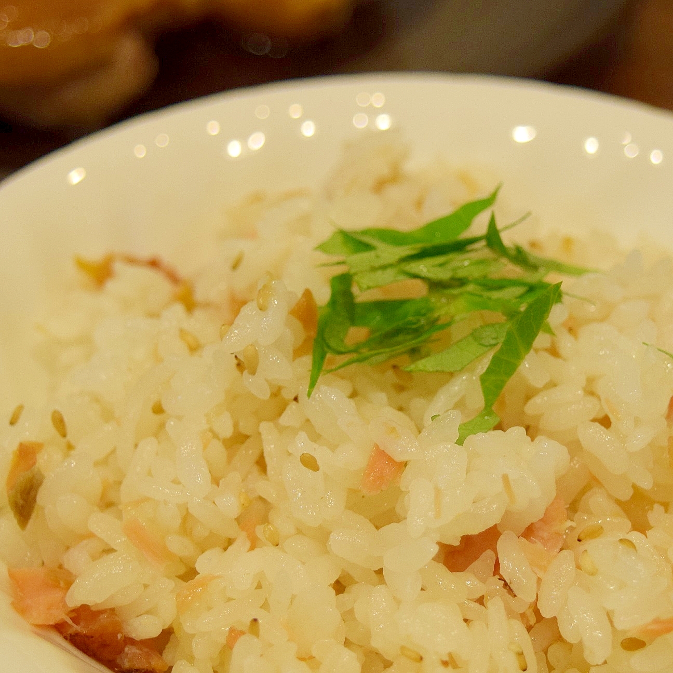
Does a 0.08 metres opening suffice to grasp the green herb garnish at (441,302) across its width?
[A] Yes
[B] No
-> A
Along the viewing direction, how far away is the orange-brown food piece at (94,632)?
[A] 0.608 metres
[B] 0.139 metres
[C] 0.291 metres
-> B
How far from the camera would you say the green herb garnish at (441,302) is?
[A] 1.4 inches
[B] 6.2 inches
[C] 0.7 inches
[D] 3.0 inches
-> B
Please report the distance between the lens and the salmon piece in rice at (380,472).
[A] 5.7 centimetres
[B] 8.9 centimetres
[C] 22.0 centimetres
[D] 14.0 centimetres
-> D
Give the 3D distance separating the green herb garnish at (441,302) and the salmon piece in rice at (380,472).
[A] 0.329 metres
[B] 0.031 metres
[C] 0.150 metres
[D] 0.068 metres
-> B
